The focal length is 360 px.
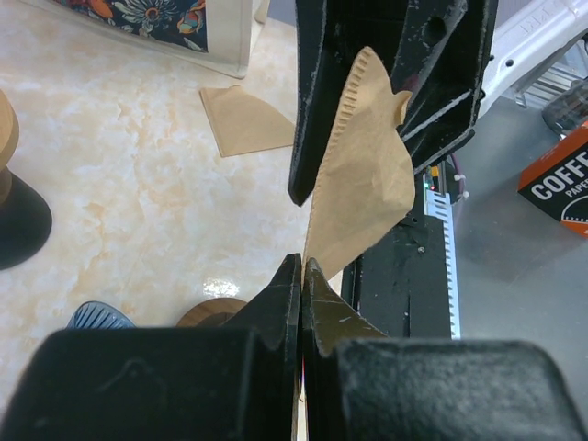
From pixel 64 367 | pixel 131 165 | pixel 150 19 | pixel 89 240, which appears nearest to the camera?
pixel 64 367

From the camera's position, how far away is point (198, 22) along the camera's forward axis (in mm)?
451

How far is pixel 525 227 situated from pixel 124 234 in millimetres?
538

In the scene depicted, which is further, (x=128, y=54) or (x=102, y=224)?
(x=128, y=54)

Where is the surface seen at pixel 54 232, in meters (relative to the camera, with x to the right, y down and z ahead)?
(-0.240, 0.012, 0.349)

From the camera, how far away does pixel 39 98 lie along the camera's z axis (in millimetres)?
415

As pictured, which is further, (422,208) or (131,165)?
(422,208)

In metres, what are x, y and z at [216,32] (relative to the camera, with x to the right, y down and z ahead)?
(-0.108, -0.246, 0.465)

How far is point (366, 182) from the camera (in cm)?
13.2

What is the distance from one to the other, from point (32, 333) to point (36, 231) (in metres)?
0.091

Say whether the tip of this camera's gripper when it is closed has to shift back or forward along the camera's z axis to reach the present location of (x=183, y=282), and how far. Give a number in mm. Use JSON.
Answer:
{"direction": "forward", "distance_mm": 212}

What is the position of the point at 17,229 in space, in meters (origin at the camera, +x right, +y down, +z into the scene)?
(-0.246, 0.007, 0.311)

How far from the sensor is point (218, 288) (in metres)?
0.369

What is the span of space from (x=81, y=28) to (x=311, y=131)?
19.45 inches

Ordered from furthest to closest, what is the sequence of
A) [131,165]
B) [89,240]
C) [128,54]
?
[128,54] → [131,165] → [89,240]

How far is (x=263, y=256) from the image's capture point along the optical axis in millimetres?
399

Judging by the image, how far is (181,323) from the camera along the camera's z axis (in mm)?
332

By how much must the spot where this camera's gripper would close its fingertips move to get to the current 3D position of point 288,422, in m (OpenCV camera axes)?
(-0.003, 0.020, -0.079)

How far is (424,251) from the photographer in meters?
0.451

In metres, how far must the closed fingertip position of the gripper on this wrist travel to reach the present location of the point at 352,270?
0.285

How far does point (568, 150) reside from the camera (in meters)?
0.479

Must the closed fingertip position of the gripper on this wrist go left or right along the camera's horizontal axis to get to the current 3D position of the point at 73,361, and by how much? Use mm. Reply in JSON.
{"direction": "left", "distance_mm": 22}

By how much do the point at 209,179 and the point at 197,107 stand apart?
0.114m

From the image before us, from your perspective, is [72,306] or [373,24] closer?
[373,24]

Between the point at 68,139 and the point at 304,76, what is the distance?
1.180 ft

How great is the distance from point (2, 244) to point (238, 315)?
0.326 m

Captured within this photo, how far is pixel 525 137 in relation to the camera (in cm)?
63.2
